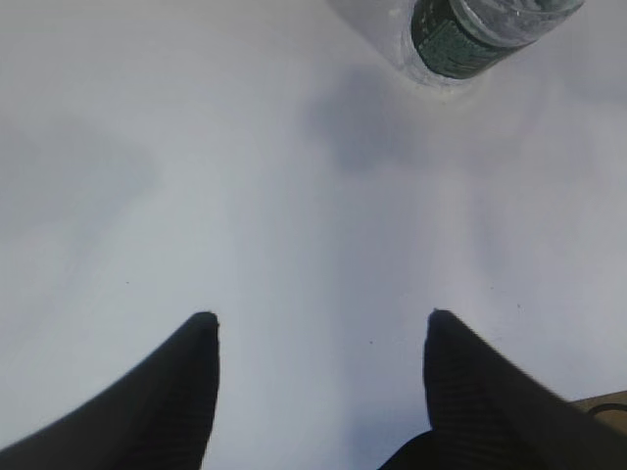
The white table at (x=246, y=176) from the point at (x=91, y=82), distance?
roughly 10.1 centimetres
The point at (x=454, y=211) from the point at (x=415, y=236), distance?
roughly 2.9 centimetres
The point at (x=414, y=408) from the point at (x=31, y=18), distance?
roughly 32.1 centimetres
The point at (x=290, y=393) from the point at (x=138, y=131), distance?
roughly 17.9 centimetres
